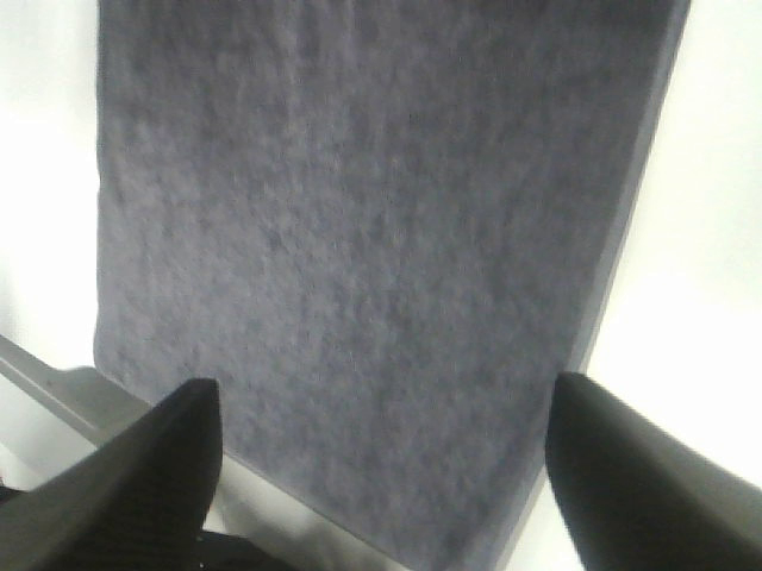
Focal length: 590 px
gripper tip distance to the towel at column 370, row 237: 7in
